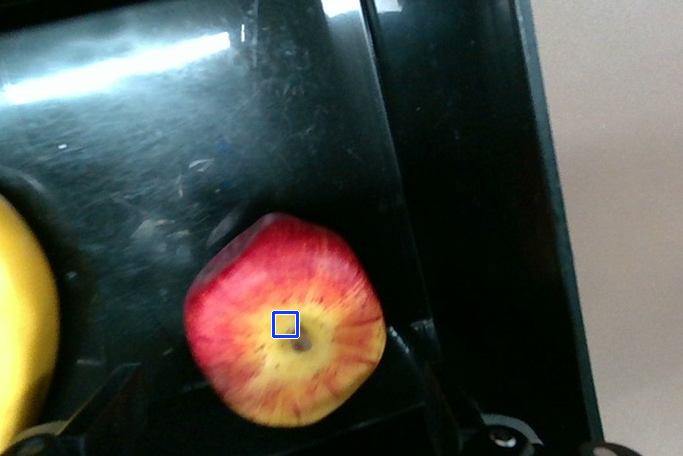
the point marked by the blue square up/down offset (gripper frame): 0.022 m up
